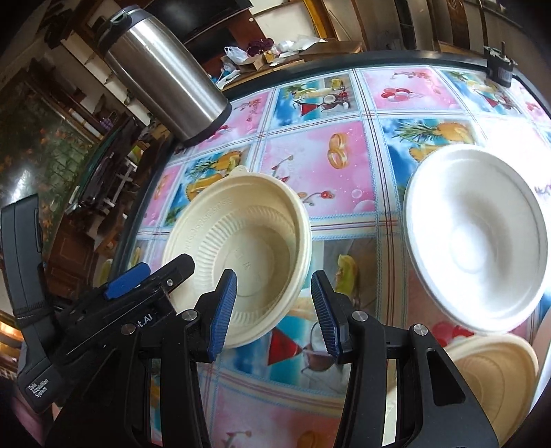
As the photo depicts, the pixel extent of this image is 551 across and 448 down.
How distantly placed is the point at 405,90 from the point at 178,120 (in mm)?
368

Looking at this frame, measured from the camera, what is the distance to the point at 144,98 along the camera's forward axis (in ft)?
0.888

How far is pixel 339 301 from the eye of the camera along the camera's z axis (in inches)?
3.46

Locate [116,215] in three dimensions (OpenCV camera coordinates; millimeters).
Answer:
(-1035, -67, 1132)

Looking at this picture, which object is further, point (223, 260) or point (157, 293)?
point (223, 260)

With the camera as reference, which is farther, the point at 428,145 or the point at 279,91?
the point at 279,91

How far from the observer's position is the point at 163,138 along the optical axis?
4.280ft

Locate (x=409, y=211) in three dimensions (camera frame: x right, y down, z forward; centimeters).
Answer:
(8.0, -0.8, 10.6)

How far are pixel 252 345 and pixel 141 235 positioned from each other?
0.838ft

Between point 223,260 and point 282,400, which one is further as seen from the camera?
point 223,260

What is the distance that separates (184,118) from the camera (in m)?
0.315

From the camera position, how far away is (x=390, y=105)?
204 mm

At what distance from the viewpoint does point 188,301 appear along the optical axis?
0.577 feet

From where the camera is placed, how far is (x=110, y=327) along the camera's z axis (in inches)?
2.79

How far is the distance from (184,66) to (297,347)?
400 mm

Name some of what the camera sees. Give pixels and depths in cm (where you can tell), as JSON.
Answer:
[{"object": "white bowl", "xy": [477, 237]}, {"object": "cream plate", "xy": [496, 372]}, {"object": "table", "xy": [344, 165], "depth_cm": 19.4}, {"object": "steel tumbler", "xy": [165, 72], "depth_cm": 23.9}]

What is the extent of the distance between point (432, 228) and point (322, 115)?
0.650 feet

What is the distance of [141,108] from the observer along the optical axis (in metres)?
2.128
